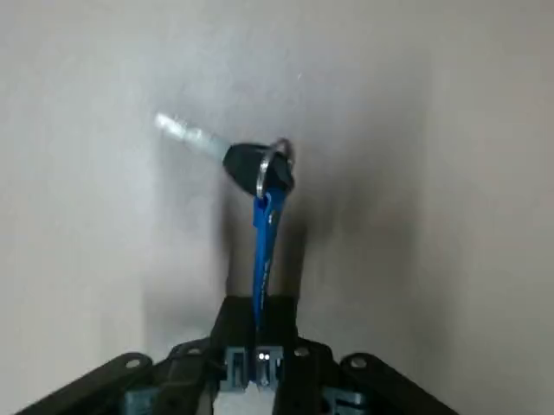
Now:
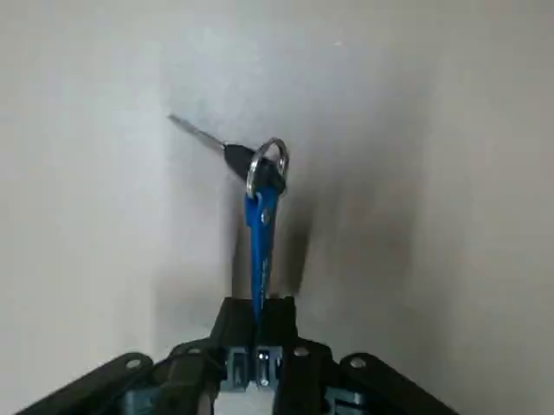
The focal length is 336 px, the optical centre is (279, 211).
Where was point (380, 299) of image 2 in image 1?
[352, 340]
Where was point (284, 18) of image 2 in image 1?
[234, 62]
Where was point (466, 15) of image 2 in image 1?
[421, 51]
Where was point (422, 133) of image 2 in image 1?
[385, 171]
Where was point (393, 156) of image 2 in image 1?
[356, 196]
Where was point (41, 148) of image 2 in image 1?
out of view
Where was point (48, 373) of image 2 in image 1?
out of view
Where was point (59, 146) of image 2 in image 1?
[7, 204]
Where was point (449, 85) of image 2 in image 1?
[409, 121]
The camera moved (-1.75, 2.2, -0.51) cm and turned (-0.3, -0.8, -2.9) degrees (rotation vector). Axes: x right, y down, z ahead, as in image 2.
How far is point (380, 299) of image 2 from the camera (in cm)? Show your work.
Match in image 1: (352, 340)
Lens distortion: small
Corrected for the turn = (352, 340) rotated by (0.3, 0.8, 2.9) degrees = (350, 342)
Disparity in y = 342 - 299 = 43 px
Pixels from centre = 342 - 211 = 131 px
Depth = (focal length × move down - pixels from centre × move ahead) / disparity = (336 × 2.2 - 131 × (-0.51)) / 43 = (739.2 - (-66.81)) / 43 = 806.01 / 43 = 18.7 cm
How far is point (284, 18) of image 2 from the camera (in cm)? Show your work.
Match in image 1: (234, 62)
Lens distortion: small
Corrected for the turn = (234, 62) rotated by (0.3, 0.8, 2.9) degrees = (246, 58)
Disparity in y = 58 - 18 = 40 px
Pixels from centre = 58 - 211 = -153 px
Depth = (focal length × move down - pixels from centre × move ahead) / disparity = (336 × 2.2 - (-153) × (-0.51)) / 40 = (739.2 - 78.03) / 40 = 661.17 / 40 = 16.5 cm
